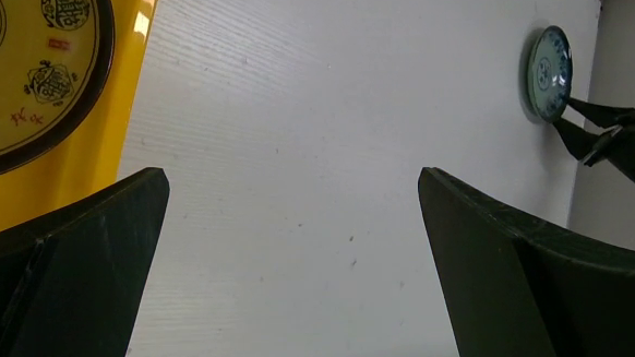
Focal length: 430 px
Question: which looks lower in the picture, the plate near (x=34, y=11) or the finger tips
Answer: the finger tips

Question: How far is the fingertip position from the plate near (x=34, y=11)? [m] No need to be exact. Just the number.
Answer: 0.16

